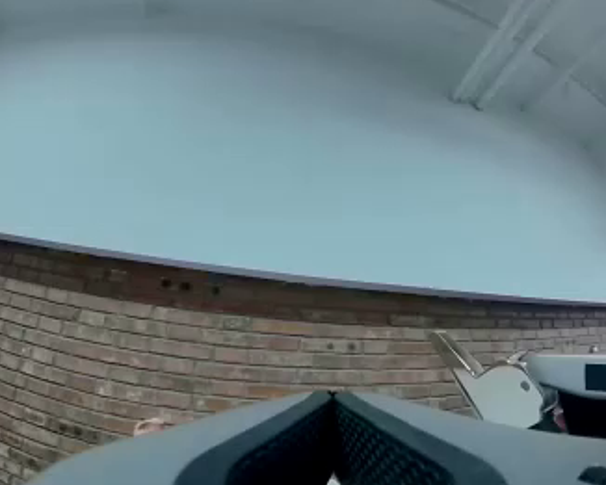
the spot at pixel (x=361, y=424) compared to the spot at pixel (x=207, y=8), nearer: the spot at pixel (x=361, y=424)
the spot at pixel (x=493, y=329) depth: 118.6 cm
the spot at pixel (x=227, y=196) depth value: 109.6 cm
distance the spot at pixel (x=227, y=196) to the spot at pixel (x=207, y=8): 157.6 cm
